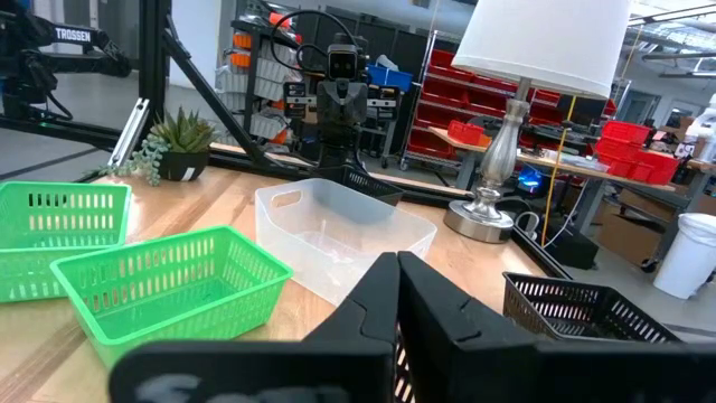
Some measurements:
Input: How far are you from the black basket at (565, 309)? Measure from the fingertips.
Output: 430 millimetres
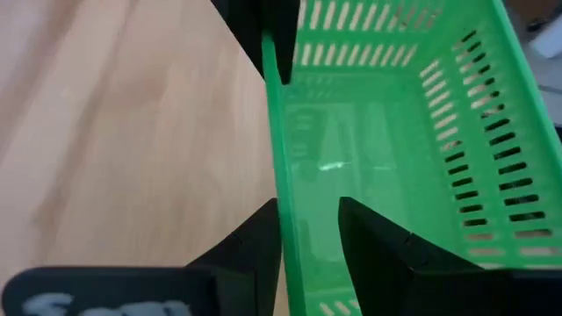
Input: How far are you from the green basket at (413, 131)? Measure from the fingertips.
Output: 127 millimetres
